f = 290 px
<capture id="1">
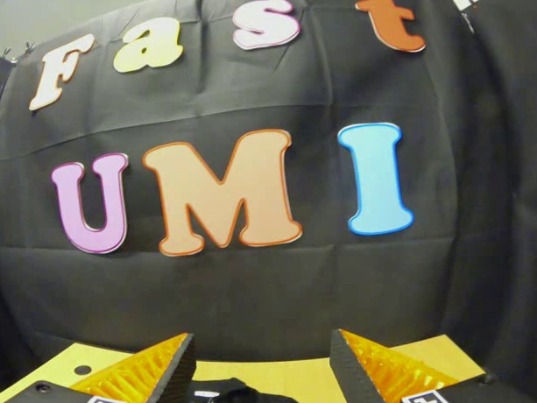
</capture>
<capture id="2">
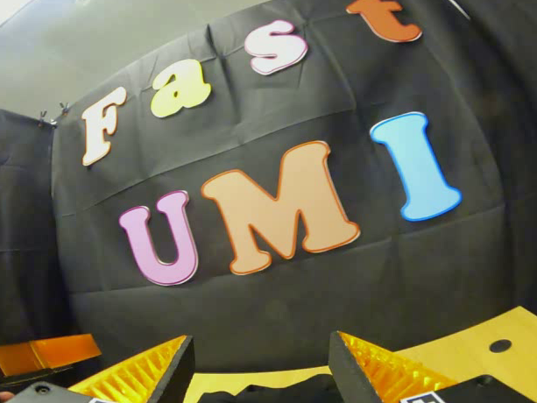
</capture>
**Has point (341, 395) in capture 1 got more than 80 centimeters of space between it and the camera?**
No

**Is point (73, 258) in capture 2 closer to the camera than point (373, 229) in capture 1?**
No

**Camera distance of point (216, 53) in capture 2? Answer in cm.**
82.5 centimeters

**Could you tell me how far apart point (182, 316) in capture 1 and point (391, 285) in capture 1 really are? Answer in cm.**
53.5 centimeters

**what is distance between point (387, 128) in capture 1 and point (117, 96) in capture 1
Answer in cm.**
71.5 centimeters

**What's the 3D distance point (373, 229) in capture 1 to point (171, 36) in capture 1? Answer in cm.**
80.5 centimeters

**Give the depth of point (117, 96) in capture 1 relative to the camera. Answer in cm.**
67.8 centimeters

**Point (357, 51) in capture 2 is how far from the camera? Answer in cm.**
70.4 centimeters

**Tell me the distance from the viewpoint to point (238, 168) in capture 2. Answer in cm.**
75.4 centimeters

